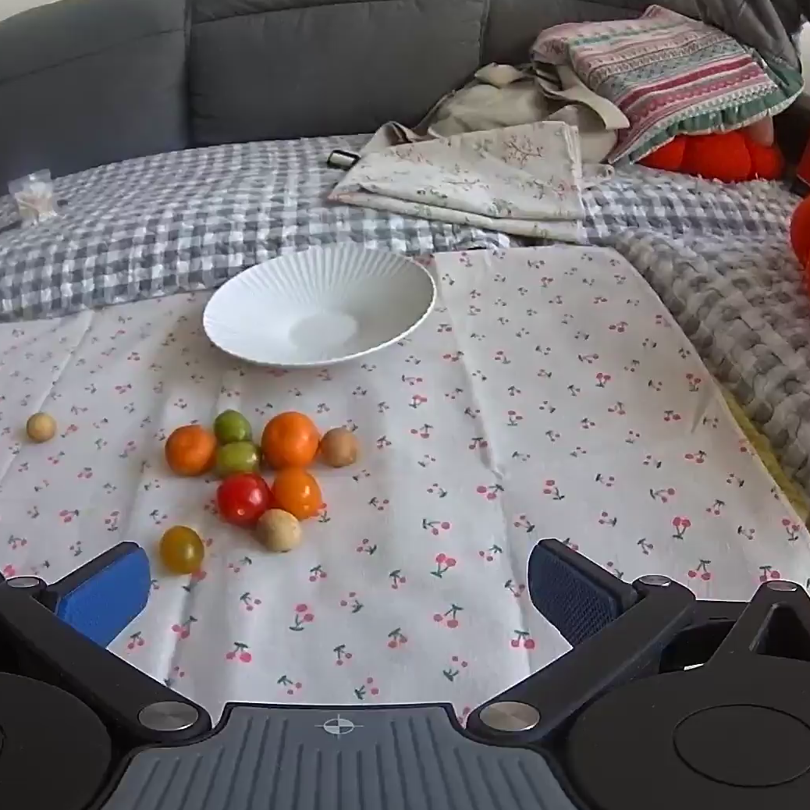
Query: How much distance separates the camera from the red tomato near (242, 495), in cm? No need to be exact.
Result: 37 centimeters
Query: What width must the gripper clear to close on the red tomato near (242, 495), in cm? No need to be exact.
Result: 4 centimeters
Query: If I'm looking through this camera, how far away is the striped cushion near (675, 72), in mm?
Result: 627 millimeters
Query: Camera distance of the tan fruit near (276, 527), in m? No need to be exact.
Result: 0.36 meters
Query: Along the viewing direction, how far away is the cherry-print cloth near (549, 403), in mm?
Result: 438 millimeters
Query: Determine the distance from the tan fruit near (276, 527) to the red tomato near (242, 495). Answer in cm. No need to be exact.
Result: 3 centimeters
